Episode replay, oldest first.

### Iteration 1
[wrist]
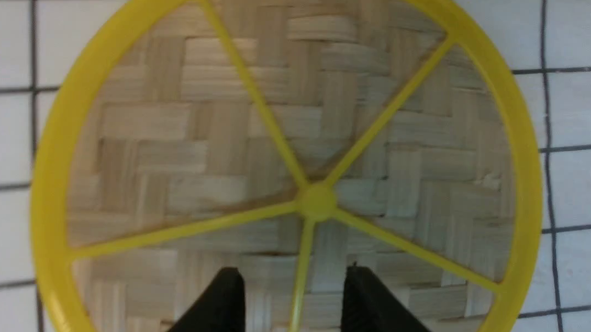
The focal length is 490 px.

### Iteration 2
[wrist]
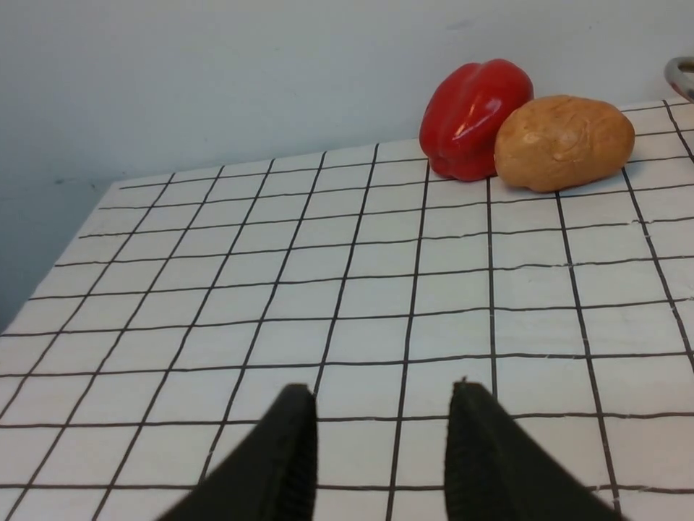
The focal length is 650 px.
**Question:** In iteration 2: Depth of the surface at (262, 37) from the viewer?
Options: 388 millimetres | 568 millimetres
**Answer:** 568 millimetres

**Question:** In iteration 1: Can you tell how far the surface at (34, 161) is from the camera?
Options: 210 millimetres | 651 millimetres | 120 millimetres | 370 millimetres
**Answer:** 210 millimetres

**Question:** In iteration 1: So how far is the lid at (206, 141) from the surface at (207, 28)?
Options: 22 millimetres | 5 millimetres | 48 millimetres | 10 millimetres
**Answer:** 48 millimetres

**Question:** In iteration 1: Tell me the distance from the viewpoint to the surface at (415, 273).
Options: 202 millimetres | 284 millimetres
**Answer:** 202 millimetres

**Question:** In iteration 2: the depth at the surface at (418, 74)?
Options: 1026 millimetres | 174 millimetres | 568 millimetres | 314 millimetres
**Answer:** 568 millimetres

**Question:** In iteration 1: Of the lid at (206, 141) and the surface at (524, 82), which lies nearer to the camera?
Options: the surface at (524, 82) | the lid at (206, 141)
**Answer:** the lid at (206, 141)

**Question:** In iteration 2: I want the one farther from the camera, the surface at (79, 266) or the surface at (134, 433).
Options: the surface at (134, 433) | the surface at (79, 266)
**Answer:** the surface at (79, 266)

